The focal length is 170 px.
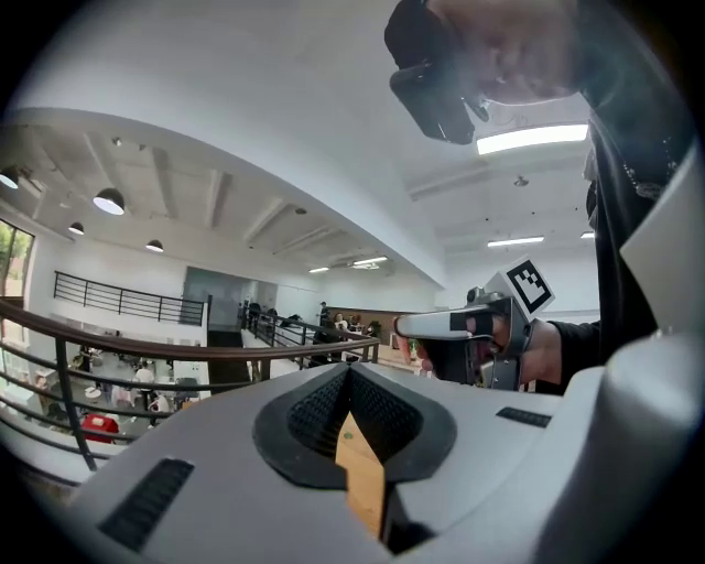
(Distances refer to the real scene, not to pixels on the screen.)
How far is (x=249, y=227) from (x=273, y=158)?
4195 millimetres

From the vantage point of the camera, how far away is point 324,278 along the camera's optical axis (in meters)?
6.026

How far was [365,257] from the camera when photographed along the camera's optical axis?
508.9 cm

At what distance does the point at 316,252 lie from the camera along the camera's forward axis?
17.713ft

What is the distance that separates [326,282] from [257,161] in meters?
5.286

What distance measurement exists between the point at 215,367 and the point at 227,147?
4.390 meters

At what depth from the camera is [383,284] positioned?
5.461 metres

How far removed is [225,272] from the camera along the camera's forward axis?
449.7 centimetres

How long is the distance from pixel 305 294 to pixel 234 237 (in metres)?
3.095

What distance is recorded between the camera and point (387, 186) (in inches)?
77.07

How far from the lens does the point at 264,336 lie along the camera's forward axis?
404.8 centimetres

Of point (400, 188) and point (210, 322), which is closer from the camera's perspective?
point (400, 188)

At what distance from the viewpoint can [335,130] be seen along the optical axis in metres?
1.317

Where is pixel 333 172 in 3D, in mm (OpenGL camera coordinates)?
(-139, 935, -1252)

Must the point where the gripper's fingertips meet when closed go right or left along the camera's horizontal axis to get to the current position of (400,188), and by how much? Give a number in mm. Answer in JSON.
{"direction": "right", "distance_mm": 749}

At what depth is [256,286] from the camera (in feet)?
17.968

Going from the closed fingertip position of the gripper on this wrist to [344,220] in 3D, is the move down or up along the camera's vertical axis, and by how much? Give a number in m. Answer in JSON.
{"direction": "up", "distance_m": 0.576}

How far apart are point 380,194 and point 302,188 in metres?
1.134

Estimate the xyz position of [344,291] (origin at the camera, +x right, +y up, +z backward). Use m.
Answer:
(-0.193, -0.294, -5.800)

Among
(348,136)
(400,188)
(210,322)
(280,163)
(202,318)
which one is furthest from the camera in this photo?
(210,322)

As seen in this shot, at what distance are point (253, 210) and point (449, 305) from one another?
5.391 meters

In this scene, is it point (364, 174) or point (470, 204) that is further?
point (470, 204)

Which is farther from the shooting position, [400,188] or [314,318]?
[314,318]

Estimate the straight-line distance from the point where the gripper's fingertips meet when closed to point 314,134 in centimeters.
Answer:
169.1

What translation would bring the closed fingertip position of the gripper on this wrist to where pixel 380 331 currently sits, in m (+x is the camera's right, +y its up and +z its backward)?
(0.963, -1.463, -4.973)

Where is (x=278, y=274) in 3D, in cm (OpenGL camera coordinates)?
(-256.5, 29.3, -569.9)

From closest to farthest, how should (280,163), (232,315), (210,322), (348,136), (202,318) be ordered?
1. (280,163)
2. (348,136)
3. (202,318)
4. (210,322)
5. (232,315)
